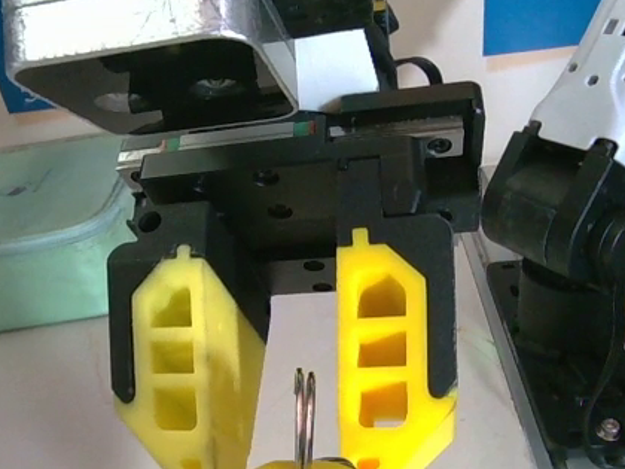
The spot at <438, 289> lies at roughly 0.13 meters from the camera.
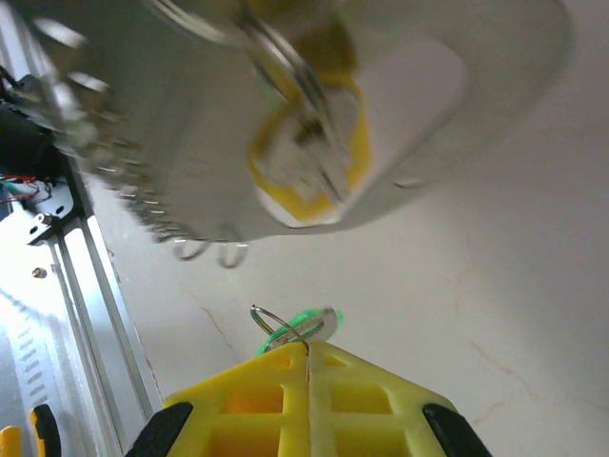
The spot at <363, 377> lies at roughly 0.07 meters from the camera.
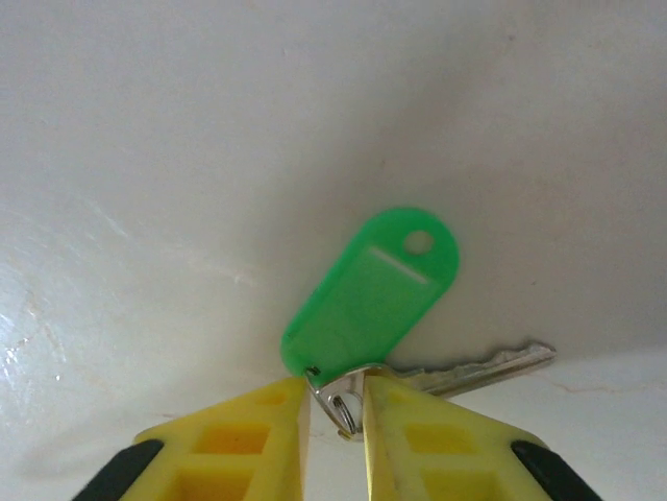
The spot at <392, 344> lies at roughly 0.09 meters from the camera.
